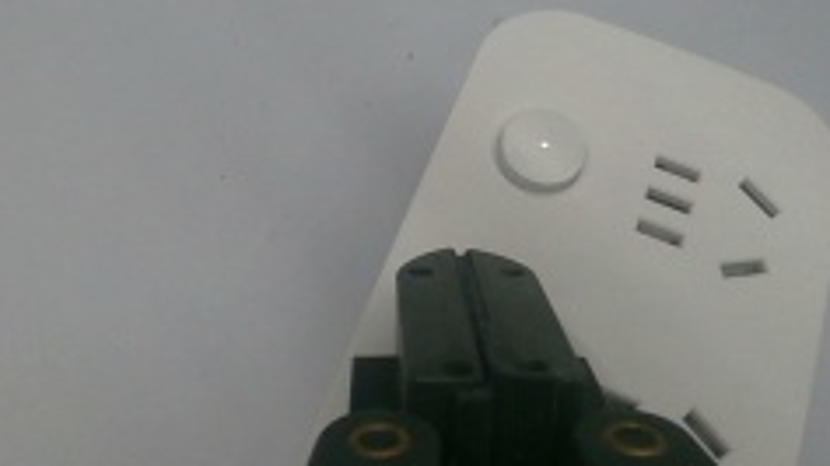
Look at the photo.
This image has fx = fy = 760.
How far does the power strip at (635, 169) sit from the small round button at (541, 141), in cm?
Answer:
1.7 centimetres
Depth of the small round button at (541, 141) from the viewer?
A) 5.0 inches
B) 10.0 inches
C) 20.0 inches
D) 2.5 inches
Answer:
A
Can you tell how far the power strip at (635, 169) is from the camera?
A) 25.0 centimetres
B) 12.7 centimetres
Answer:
B
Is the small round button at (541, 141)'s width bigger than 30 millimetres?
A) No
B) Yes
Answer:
A
